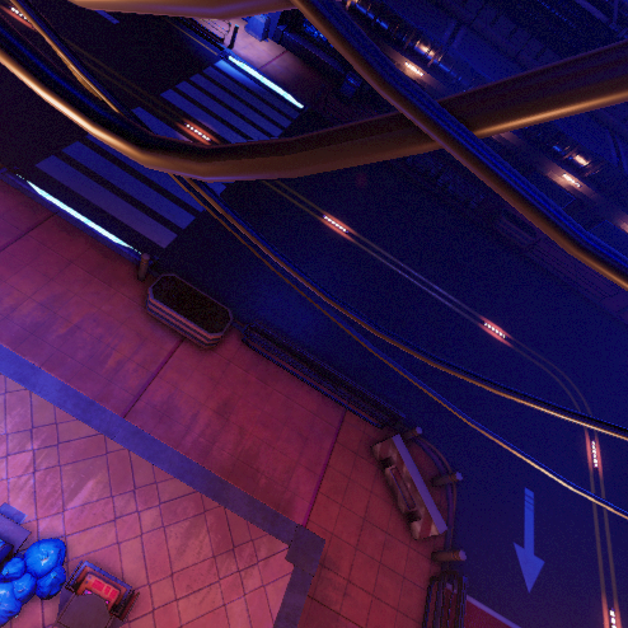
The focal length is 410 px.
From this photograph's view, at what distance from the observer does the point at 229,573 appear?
8854 millimetres

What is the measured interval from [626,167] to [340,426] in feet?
53.1

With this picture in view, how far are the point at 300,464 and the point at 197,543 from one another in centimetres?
299

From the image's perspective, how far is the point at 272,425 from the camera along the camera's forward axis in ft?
35.7

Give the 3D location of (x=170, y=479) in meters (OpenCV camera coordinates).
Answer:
(-3.22, 3.68, 9.19)

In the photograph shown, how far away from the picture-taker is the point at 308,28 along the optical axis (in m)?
21.4

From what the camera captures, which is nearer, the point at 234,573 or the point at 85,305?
the point at 234,573

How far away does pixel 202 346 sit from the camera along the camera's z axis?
10.9m

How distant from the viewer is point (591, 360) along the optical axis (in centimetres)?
1943

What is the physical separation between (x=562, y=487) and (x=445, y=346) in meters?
5.98

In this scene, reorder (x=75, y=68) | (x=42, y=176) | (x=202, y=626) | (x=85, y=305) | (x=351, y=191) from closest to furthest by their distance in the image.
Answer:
1. (x=75, y=68)
2. (x=202, y=626)
3. (x=85, y=305)
4. (x=42, y=176)
5. (x=351, y=191)

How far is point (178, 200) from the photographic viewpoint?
13461 mm

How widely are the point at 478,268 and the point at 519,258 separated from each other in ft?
12.1

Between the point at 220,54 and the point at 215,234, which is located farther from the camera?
the point at 220,54

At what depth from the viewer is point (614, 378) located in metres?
19.5

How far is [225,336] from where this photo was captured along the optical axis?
11530 mm

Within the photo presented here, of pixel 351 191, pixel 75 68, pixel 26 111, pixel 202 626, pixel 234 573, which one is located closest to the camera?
pixel 75 68

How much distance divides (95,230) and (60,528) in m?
7.49

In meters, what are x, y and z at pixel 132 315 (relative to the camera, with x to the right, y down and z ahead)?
(-4.82, 0.03, 10.62)

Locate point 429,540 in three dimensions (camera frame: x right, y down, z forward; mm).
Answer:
(3015, 5970, 11250)

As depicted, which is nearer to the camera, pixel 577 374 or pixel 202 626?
pixel 202 626

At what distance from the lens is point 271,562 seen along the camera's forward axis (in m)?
9.32

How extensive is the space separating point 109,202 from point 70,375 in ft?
18.8
